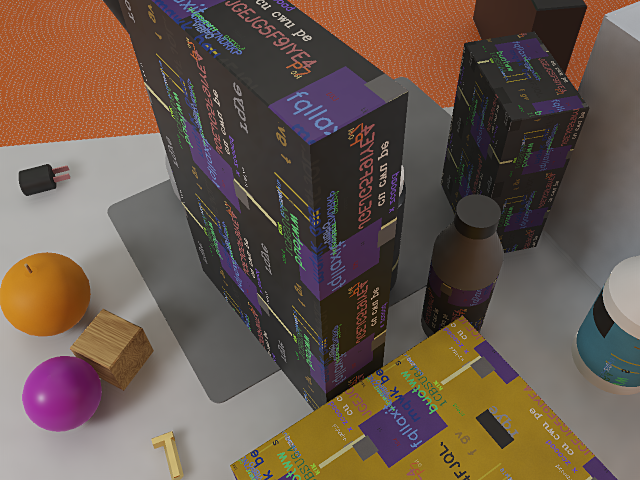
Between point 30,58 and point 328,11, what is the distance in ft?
3.683

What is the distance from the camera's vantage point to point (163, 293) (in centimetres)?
58.1

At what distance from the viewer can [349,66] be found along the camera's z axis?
0.286 metres

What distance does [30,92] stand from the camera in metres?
2.225

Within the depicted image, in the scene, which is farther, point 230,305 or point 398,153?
point 230,305

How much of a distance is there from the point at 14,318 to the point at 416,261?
0.348 meters

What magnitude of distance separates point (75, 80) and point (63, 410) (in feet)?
6.664

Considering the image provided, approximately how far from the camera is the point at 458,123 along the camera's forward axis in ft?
1.855

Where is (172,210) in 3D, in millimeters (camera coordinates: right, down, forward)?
(-148, -30, 641)

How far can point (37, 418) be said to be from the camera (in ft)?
1.548

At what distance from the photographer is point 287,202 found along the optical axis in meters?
0.313

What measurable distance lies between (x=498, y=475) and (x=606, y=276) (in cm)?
22.8

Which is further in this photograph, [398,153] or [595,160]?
[595,160]

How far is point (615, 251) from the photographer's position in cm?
53.1

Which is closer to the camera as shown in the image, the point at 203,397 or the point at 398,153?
the point at 398,153

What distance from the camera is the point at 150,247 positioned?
0.613 meters

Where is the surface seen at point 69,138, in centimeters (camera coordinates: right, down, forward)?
(-81.3, -32.9, 207.4)
